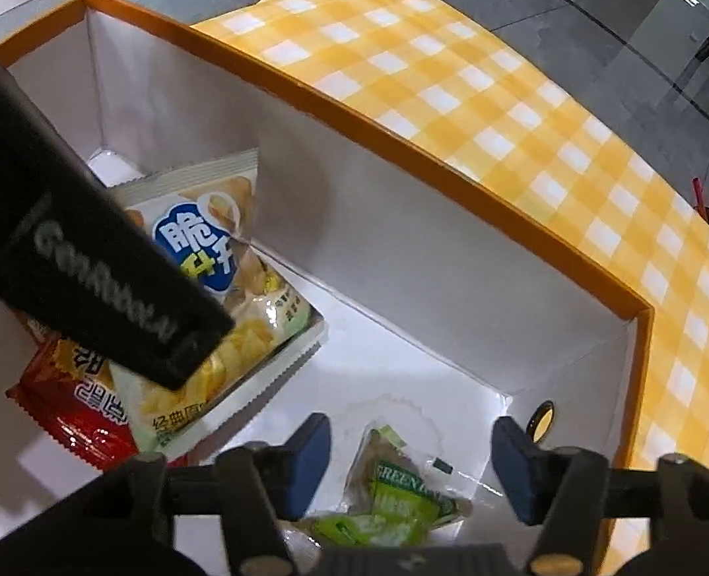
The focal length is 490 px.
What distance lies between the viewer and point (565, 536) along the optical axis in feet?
0.195

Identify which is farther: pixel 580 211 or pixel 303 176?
pixel 580 211

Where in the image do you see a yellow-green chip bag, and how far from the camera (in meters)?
[236, 353], 0.186 meters

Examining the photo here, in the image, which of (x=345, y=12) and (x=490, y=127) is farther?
(x=345, y=12)

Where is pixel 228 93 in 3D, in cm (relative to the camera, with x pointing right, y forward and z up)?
(-5.4, 19.2, 8.1)

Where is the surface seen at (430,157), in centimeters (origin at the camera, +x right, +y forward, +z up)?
(2.6, 17.0, 4.7)

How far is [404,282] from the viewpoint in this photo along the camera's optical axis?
0.230 meters

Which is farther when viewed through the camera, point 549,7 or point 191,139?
point 549,7

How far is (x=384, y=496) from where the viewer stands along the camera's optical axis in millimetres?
188

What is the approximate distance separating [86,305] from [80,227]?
15 millimetres

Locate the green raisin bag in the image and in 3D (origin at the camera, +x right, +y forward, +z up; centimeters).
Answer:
(401, 509), at (1.7, 18.2, -8.7)

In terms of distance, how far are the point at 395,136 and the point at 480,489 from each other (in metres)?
0.172

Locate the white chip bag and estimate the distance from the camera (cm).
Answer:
(202, 241), 16.8 cm

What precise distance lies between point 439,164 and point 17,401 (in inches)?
7.72

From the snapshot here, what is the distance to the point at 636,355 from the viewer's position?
6.21 inches

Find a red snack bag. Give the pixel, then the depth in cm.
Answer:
(84, 400), 18.2 cm

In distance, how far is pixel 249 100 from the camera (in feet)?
0.621

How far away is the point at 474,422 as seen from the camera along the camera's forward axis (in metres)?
0.249

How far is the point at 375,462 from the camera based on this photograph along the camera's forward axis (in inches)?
8.07

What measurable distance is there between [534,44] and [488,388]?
4.754ft

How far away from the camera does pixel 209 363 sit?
17.8 centimetres

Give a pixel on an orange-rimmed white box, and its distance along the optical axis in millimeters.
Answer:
[377,184], 192 millimeters
